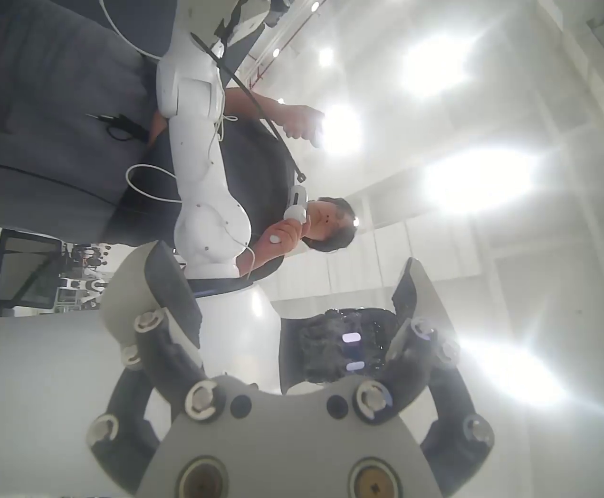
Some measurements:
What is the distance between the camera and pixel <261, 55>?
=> approx. 362.2 cm
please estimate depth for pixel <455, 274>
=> approx. 224.3 cm
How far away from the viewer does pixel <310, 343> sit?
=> approx. 44.9 cm
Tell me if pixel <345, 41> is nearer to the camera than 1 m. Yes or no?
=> no
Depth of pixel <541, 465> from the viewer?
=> approx. 178.4 cm
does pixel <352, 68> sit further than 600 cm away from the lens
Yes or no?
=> no
